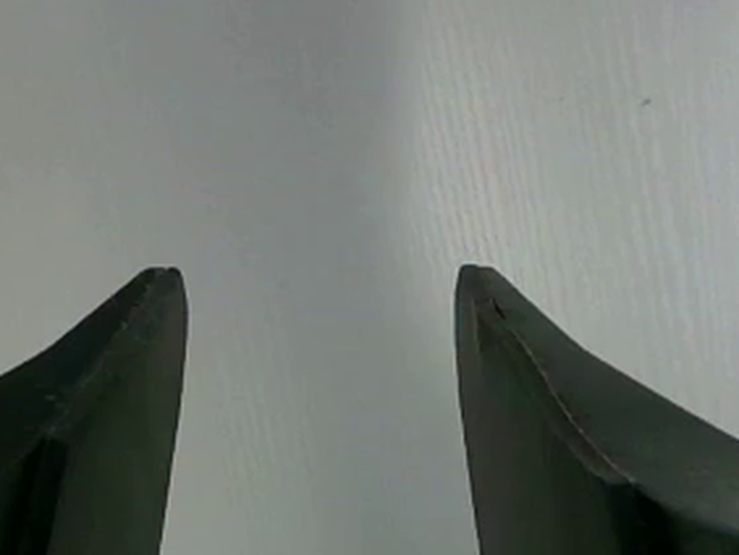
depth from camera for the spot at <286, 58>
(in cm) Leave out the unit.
34.1
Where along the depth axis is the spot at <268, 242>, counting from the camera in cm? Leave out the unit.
35.9
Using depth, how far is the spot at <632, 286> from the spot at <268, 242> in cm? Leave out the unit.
12.8
